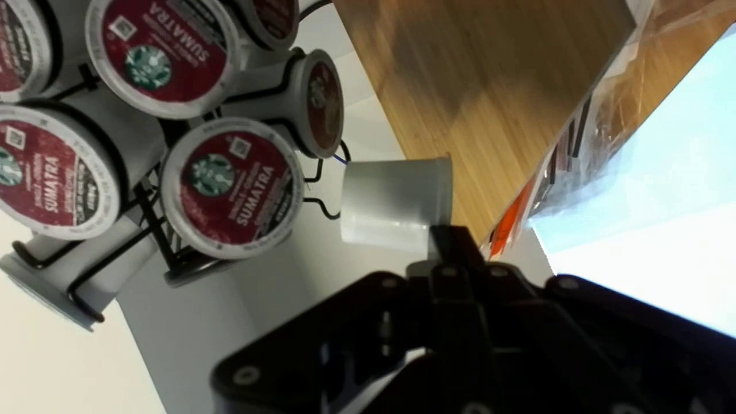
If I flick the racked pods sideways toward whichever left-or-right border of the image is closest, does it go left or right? left
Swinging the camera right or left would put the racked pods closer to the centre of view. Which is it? left
